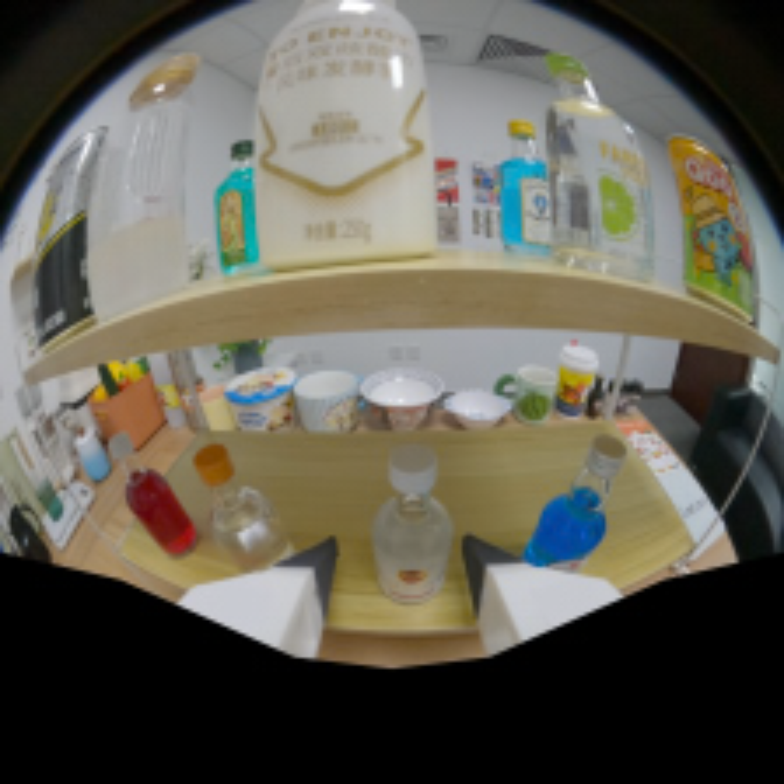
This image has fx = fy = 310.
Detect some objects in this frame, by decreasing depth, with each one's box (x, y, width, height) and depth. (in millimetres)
- white bowl: [360, 368, 84, 62]; 589 mm
- white bowl: [444, 388, 67, 42]; 588 mm
- yellow paper cup: [200, 385, 38, 45]; 535 mm
- white cup: [494, 364, 62, 60]; 522 mm
- white cup: [294, 371, 66, 63]; 509 mm
- white yogurt bottle: [556, 340, 42, 76]; 507 mm
- blue liquid bottle: [214, 140, 48, 136]; 143 mm
- red liquid bottle: [108, 434, 92, 122]; 138 mm
- blue liquid bottle: [500, 119, 50, 137]; 130 mm
- clear bottle with orange cap: [192, 444, 102, 126]; 127 mm
- blue liquid bottle: [522, 434, 104, 136]; 119 mm
- clear bottle with white cap: [374, 444, 81, 158]; 118 mm

